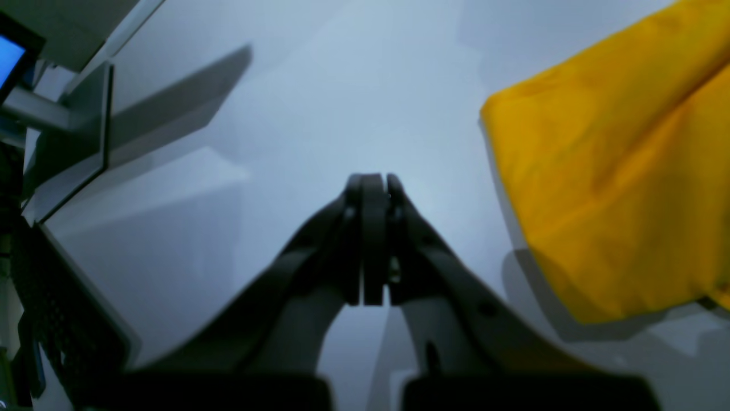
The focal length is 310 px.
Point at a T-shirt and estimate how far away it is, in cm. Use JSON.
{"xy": [616, 172], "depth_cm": 17.4}
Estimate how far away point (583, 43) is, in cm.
20.2
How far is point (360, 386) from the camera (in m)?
0.241
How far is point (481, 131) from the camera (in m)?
0.227
